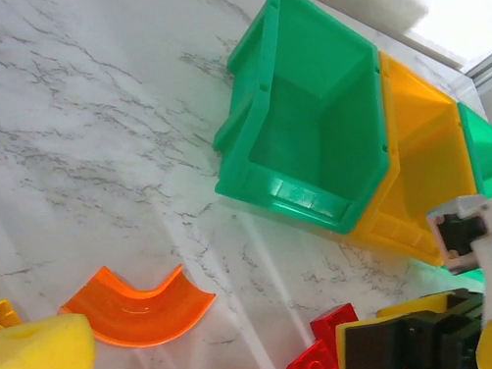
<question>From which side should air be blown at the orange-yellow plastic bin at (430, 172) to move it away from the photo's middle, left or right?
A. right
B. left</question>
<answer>B.</answer>
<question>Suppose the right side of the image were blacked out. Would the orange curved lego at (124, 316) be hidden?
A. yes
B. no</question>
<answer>B.</answer>
